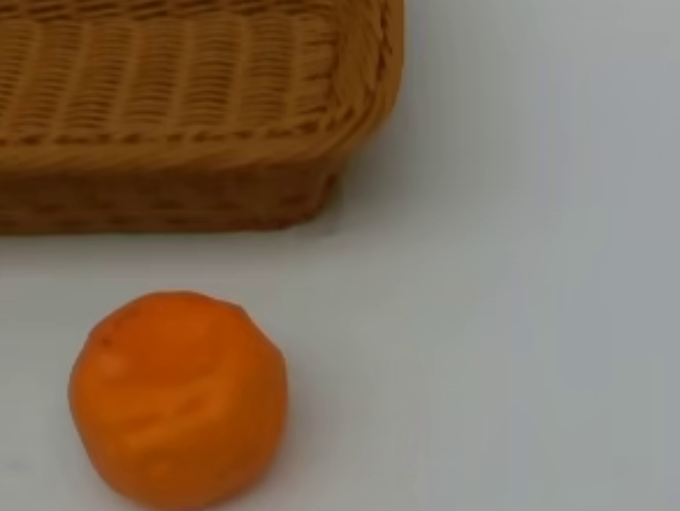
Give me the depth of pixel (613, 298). Pixel (613, 298) sits about 0.514 m away.
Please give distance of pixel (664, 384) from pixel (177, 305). roughly 0.170 m
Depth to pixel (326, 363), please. Estimated at 0.503 m.
